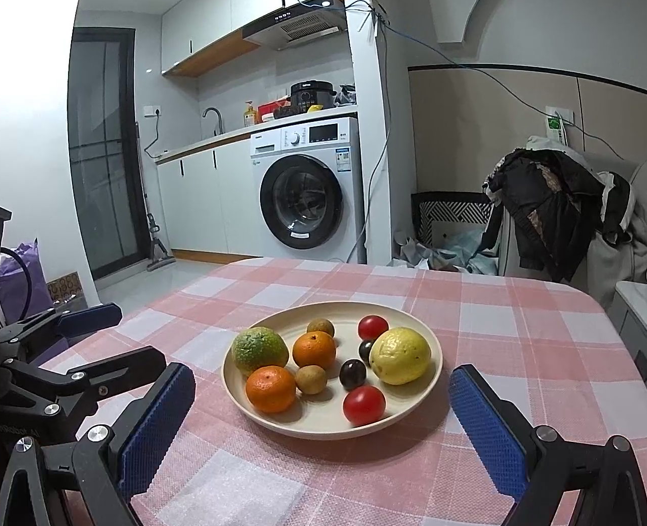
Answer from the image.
the spot at [185, 204] depth (from camera) (feet): 7.0
the spot at [301, 401] distance from lens (feet): 0.8
front-most of the spot at [517, 116], the spot at [78, 161]: spot at [517, 116]
dist the spot at [184, 274] to the spot at [183, 344] (feet): 6.1
deeper object, the spot at [183, 344] vs the spot at [498, 221]: spot at [498, 221]
